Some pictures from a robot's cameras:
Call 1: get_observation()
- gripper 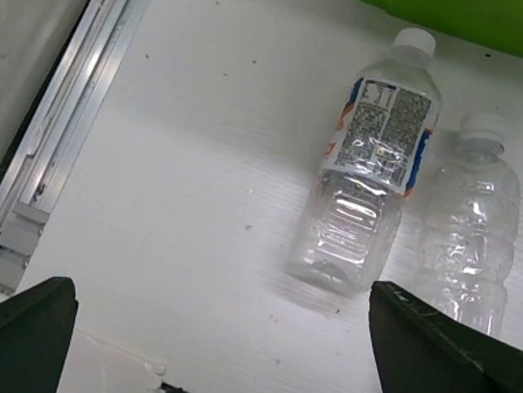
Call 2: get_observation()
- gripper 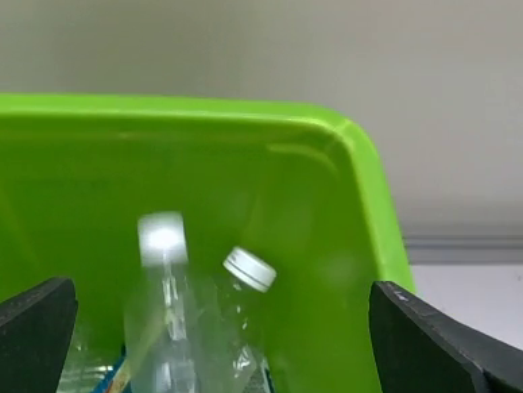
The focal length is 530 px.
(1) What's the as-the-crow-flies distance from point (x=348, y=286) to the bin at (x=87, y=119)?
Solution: ~18.1cm
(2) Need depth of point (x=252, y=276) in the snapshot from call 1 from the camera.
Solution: ~40.4cm
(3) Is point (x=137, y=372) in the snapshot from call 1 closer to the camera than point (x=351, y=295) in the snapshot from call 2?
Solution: no
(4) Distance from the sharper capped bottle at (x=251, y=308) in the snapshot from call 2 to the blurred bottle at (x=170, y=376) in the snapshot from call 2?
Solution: ~8.5cm
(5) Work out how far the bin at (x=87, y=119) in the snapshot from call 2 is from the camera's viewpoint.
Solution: ~30.7cm
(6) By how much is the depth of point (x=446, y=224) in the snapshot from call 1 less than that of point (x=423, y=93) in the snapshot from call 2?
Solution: 14.3cm
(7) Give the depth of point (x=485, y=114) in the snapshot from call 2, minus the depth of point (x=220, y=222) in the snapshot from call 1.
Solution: 12.9cm
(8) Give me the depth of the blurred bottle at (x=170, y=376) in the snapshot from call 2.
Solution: ~37.3cm
